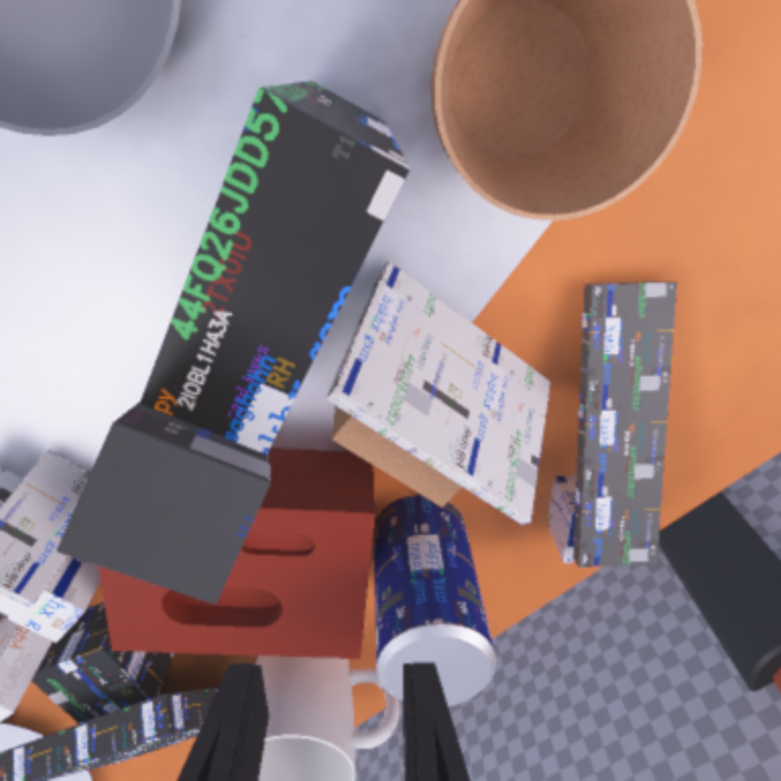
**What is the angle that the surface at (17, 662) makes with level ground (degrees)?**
90°

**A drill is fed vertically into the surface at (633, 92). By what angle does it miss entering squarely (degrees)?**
80°

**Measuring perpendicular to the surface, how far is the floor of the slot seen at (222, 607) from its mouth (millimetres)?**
17mm

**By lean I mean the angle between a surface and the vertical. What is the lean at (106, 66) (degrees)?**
53°

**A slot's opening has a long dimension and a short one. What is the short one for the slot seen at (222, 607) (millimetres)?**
34mm

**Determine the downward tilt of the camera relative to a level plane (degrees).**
63°

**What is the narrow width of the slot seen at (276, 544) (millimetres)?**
17mm

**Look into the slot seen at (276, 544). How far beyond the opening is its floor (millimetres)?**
5mm

